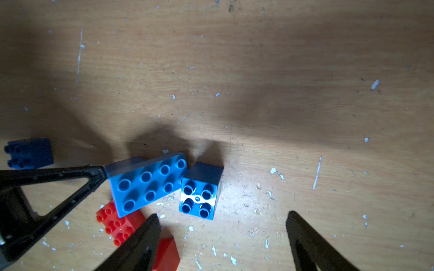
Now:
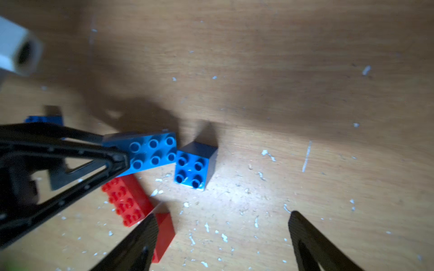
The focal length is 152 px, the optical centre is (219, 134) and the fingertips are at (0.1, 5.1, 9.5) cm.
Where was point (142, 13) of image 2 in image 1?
[136, 28]
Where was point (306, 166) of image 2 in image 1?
[317, 183]
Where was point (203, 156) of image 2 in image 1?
[210, 181]
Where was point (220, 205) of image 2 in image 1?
[227, 227]
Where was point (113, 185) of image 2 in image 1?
[110, 215]
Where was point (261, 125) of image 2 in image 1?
[269, 142]
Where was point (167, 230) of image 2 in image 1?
[172, 256]
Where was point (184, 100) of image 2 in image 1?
[186, 119]
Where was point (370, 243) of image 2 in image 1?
[385, 258]
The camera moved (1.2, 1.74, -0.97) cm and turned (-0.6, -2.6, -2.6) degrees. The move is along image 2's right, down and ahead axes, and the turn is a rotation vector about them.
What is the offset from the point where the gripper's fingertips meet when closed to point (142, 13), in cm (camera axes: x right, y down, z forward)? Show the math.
Same point in image 1: (136, 28)
Lens distortion: small, but non-square pixels can throw off triangulation
Depth ≈ 16.6 cm
Right of the camera ≈ -8.5 cm
Down from the camera ≈ -12.3 cm
From the fingertips = (right, down, depth) − fingertips = (-8.5, -12.3, 16.6) − (0.1, 5.1, 9.5) = (-8.6, -17.4, 7.1) cm
Between the fingers? no
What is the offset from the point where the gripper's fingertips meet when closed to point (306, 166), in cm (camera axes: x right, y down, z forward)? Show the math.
Same point in image 1: (317, 183)
Lens distortion: small
With the camera's turn undone = (317, 183) rotated by (0.6, 2.6, 2.6) degrees = (324, 187)
Parallax in y = 187 − 166 = 21 px
Pixels from centre = 187 − 134 = 53 px
Depth = (focal length × move down − pixels from centre × move ahead) / parallax = (152 × 1.74 − 53 × (-0.97)) / 21 = (264.48 − (-51.41)) / 21 = 315.89 / 21 = 15.0 cm
Right of the camera ≈ 8.6 cm
Down from the camera ≈ 3.0 cm
From the fingertips = (right, down, depth) − fingertips = (8.6, 3.0, 15.0) − (0.1, 5.1, 9.5) = (8.5, -2.1, 5.5) cm
Between the fingers? no
